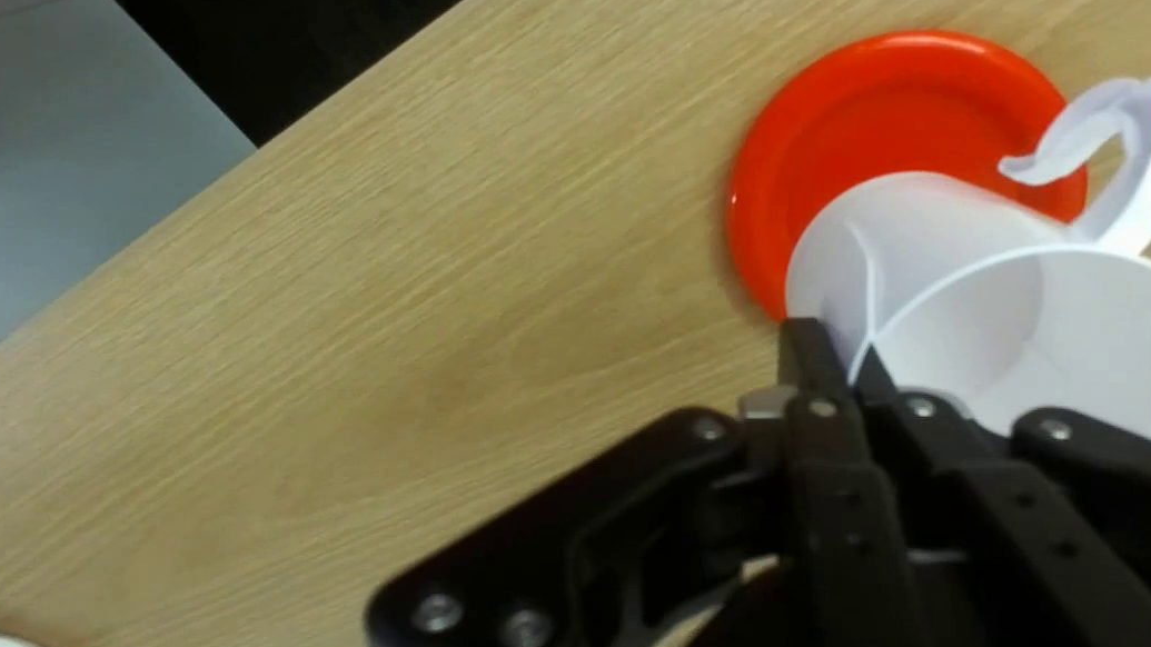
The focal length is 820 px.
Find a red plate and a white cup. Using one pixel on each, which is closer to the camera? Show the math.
Red plate: pixel (926, 101), depth ≈ 30.6 cm
White cup: pixel (1015, 312), depth ≈ 20.3 cm
Comparison: 20.3 < 30.6
Answer: white cup
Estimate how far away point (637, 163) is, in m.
0.33
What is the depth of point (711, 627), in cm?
8.8
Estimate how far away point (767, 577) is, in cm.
9.5
